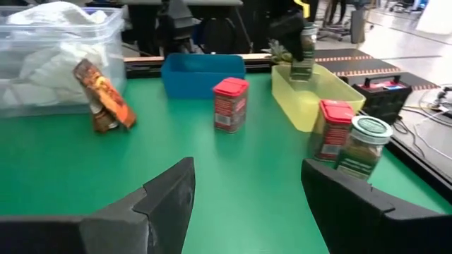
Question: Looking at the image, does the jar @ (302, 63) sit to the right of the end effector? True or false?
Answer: True.

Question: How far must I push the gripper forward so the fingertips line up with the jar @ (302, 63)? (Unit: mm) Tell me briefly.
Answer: Close to 380 mm.

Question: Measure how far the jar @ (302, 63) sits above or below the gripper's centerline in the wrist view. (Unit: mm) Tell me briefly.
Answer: 17 mm up in the tool frame.

